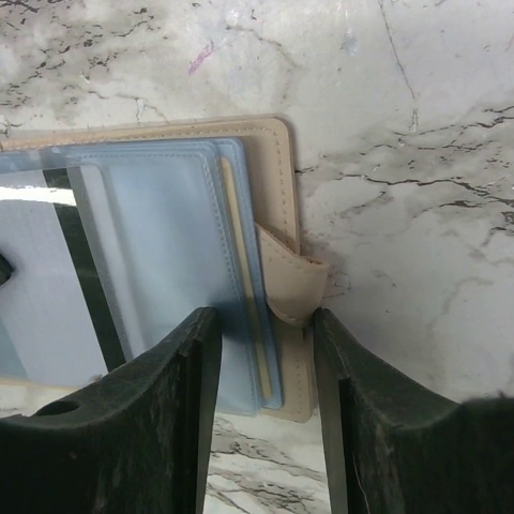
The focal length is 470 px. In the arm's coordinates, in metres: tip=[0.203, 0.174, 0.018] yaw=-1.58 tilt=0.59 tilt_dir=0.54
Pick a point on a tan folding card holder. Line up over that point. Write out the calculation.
Tan folding card holder: pixel (293, 273)
Spot straight below the gripper: (265, 318)
Gap right in the image ≈ 0.010 m
Gap up in the image ≈ 0.017 m
Image right, in the arm's axes = (cos(yaw), sin(yaw)) = (cos(-1.58), sin(-1.58)) = (-0.009, -1.000)
Image up, in the arm's axes = (-sin(yaw), cos(yaw)) = (1.000, -0.009)
Move = gap right × image right + gap up × image up = 0.010 × (-0.009, -1.000) + 0.017 × (1.000, -0.009) = (0.017, -0.010) m
Target = tip + move = (0.203, 0.174) + (0.017, -0.010) = (0.220, 0.164) m
Length of the move = √(0.017² + (-0.010)²) = 0.01972 m
Lined up to begin with (within 0.02 m)? 0.01972 < 0.02, so yes
